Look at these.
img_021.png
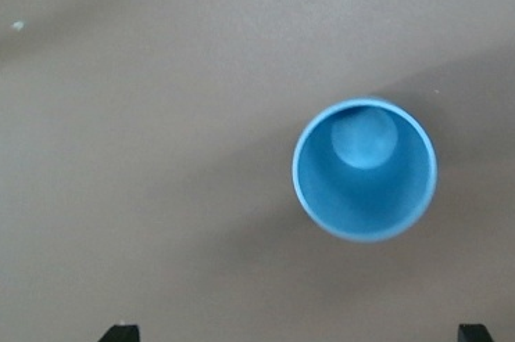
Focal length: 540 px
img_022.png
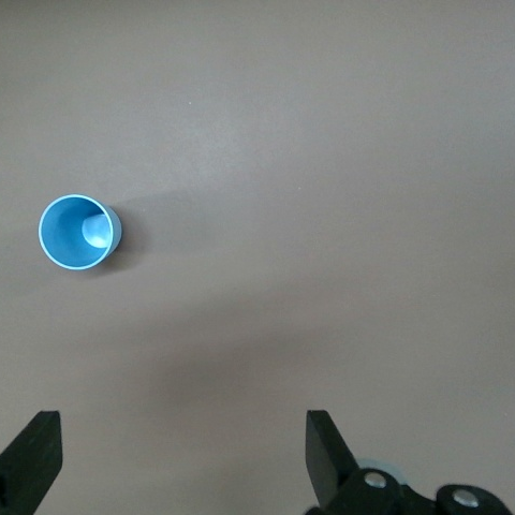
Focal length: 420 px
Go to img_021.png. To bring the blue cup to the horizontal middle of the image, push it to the left.
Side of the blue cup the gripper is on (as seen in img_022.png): right
